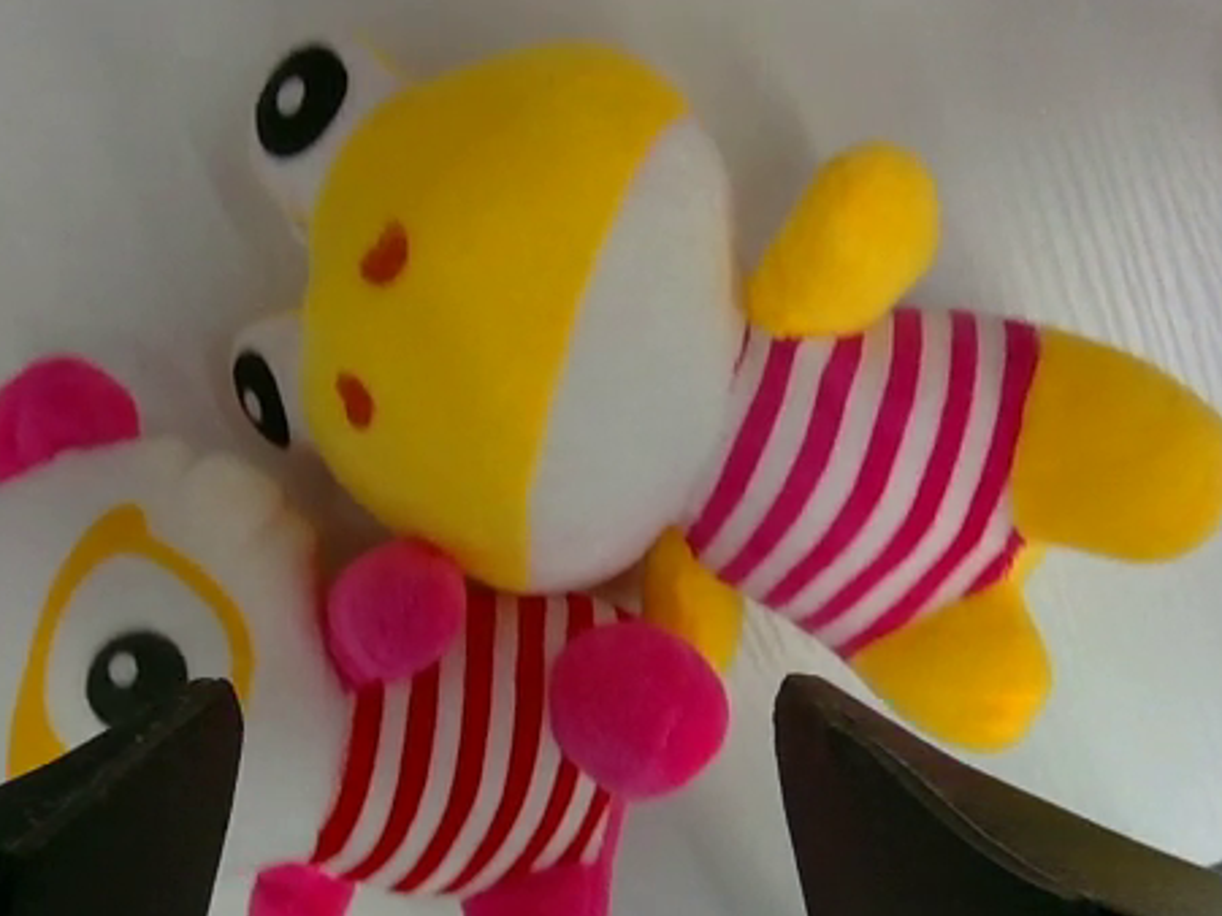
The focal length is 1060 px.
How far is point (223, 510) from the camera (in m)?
0.23
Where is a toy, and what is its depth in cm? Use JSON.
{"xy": [545, 380], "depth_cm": 19.4}
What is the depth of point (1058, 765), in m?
0.30
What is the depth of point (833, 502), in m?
0.21
